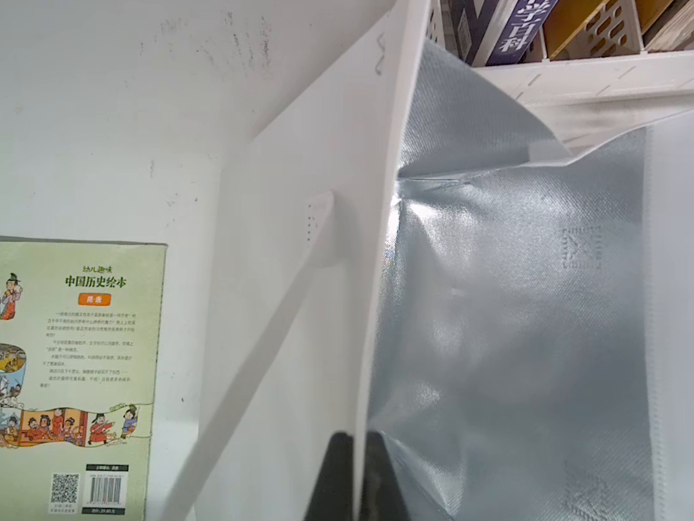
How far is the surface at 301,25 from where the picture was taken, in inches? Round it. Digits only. 16
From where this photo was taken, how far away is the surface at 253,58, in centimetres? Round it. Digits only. 42
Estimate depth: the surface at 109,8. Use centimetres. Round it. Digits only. 42
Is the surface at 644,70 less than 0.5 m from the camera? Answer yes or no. Yes.
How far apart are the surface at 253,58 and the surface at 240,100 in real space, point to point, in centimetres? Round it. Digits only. 4
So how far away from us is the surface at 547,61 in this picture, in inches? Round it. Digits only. 13
